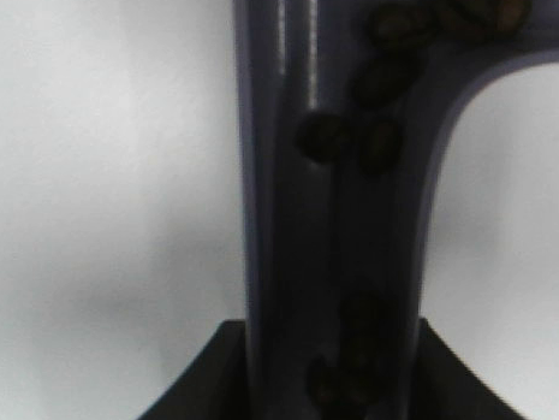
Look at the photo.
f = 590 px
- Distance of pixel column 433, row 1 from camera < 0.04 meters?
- No.
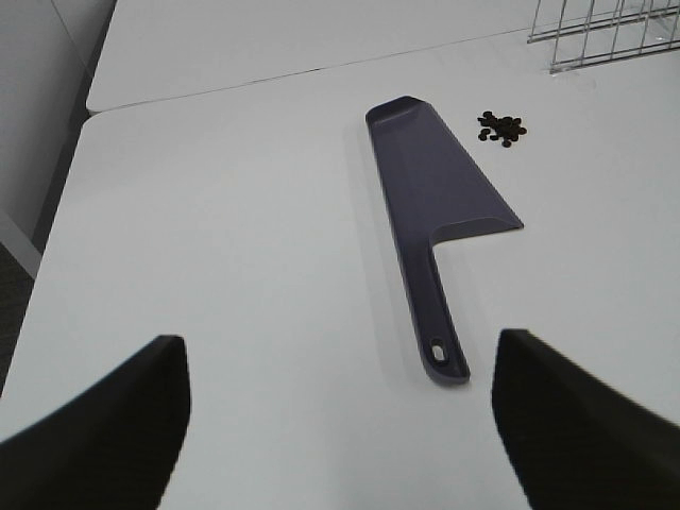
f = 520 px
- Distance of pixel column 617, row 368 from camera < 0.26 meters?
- No.
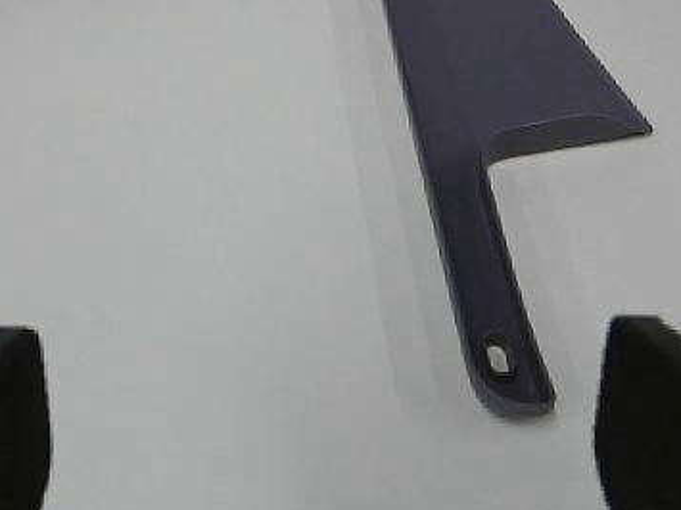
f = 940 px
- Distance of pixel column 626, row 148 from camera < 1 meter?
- Yes.
